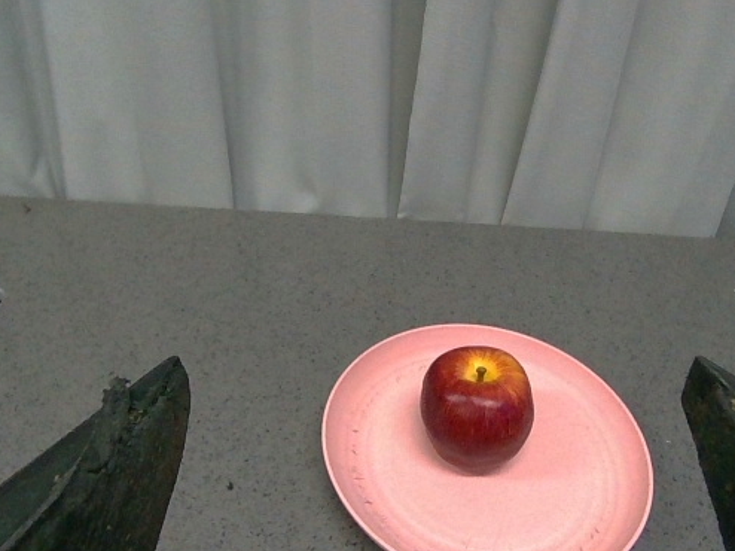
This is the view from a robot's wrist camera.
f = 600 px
To make the centring error on the plate seen at (540, 526) worse, should the camera be rotated right or left? -> Left.
Say someone nudges the plate seen at (540, 526) straight away from the middle of the picture. Would it slide right or left? -> Right.
